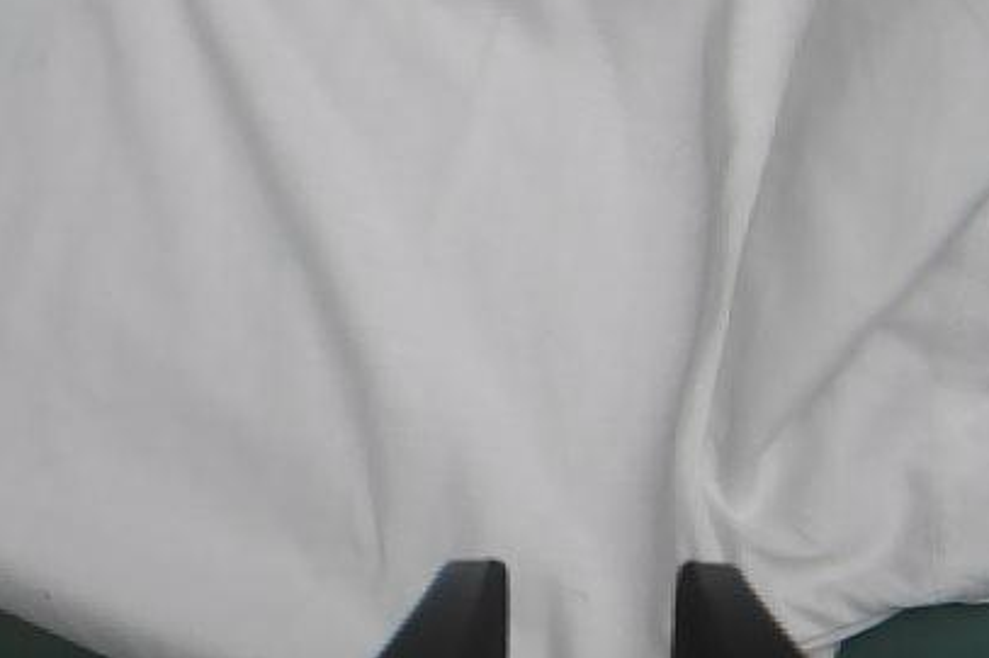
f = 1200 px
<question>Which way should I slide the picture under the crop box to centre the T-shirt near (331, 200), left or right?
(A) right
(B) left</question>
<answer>A</answer>
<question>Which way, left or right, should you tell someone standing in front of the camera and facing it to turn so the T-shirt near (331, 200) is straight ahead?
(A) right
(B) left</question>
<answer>A</answer>
